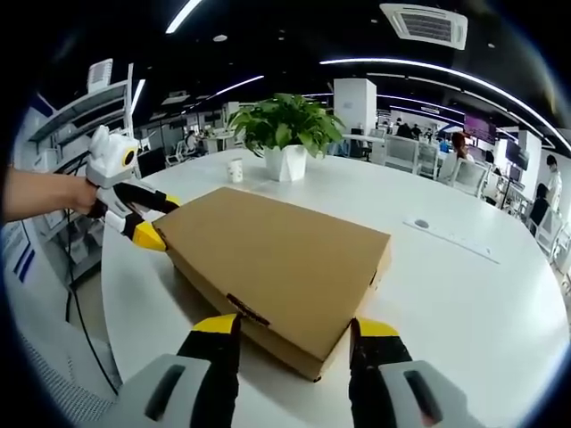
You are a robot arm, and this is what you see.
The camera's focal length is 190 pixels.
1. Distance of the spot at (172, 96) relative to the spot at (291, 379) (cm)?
678.8 cm
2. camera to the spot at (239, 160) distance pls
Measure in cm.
62.7 cm
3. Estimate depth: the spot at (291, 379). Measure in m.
0.142 m
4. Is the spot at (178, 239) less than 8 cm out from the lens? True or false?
False
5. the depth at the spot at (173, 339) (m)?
0.167 m
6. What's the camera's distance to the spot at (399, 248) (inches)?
12.2 in
